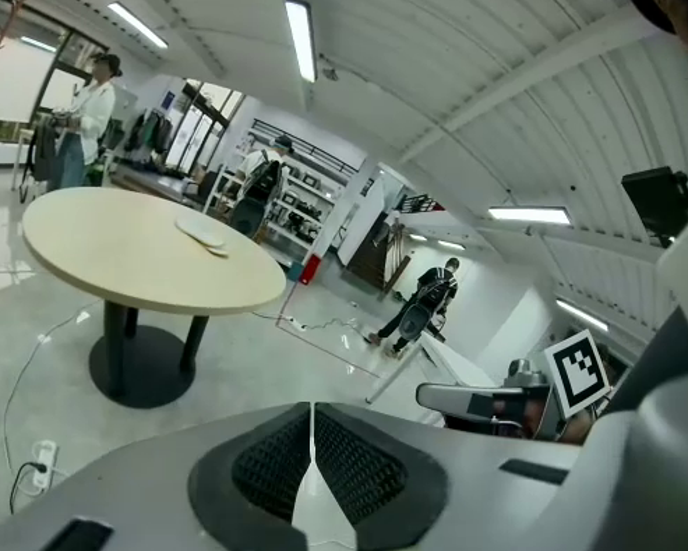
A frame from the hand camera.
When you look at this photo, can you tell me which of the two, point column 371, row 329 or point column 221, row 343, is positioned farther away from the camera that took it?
point column 371, row 329
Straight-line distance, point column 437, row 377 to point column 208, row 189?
5.2 metres
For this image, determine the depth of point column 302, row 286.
3.4 metres
